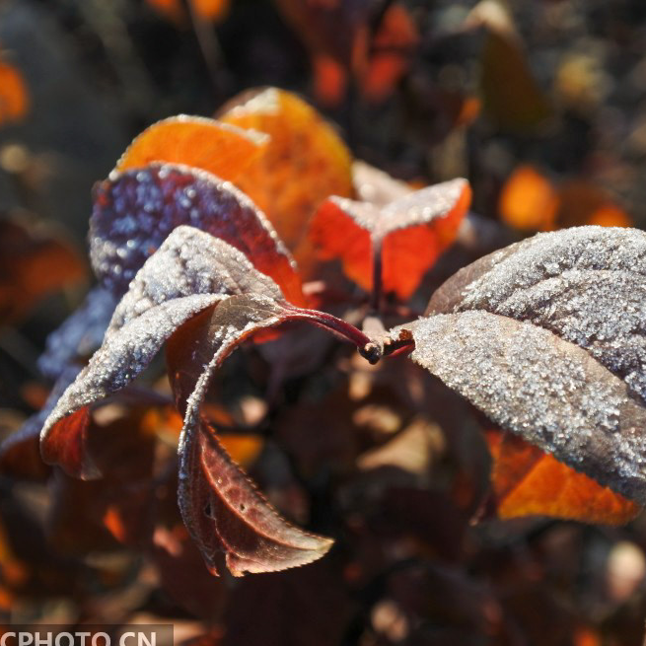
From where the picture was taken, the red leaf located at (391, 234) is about 22 centimeters away.
